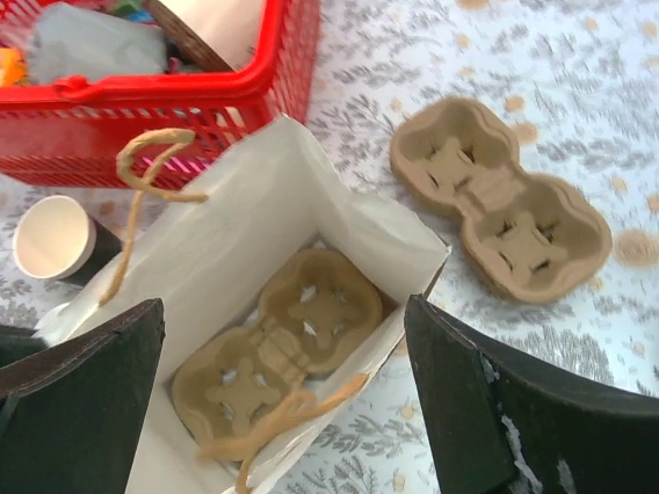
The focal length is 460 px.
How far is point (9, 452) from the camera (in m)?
0.07
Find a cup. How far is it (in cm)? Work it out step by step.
Location: (59, 244)
Edge pixels: (30, 275), (89, 216)
Span in pixels = √((89 - 30)² + (275 - 216)²) = 83 px
Actual span ≈ 8.3 cm
Distance from the camera = focal length × actual span / span in pixels = 460 × 8.3 / 83 = 46.0 cm
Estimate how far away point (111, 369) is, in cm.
10.8
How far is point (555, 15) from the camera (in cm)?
53.0
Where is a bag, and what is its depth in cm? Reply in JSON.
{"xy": [268, 172], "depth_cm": 29.1}
